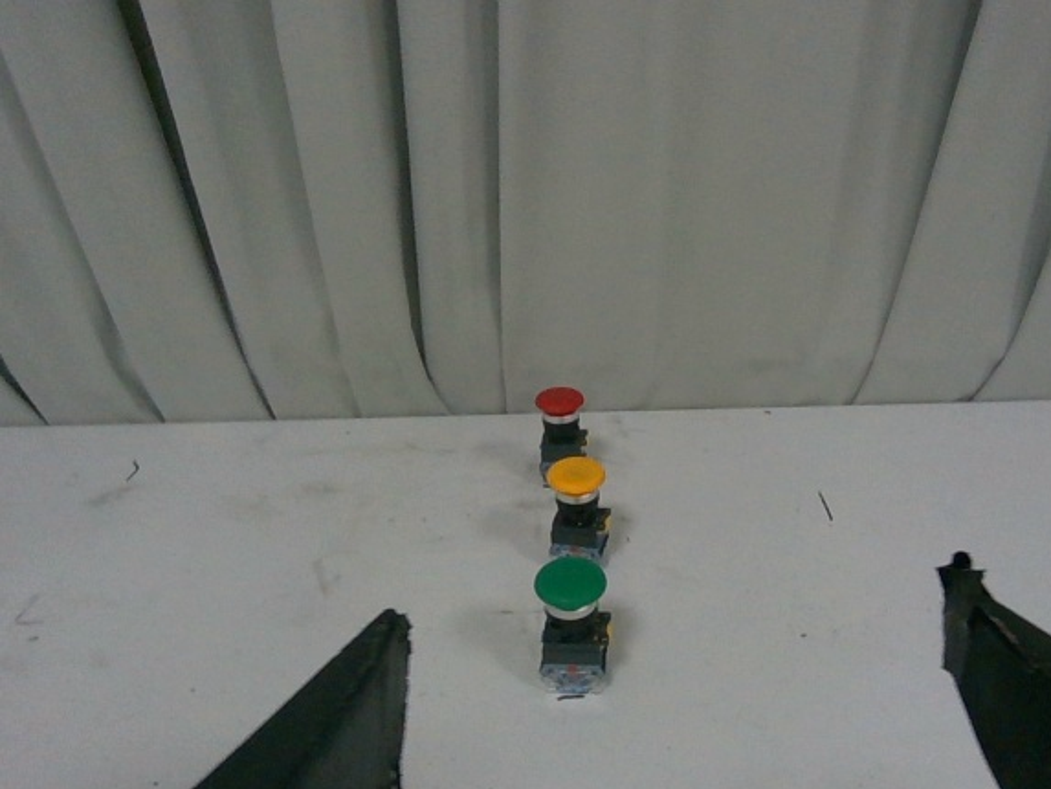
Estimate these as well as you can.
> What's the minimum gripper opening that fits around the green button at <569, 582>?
0.038 meters
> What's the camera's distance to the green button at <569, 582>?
0.388 meters
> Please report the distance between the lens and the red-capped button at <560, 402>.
0.570 meters
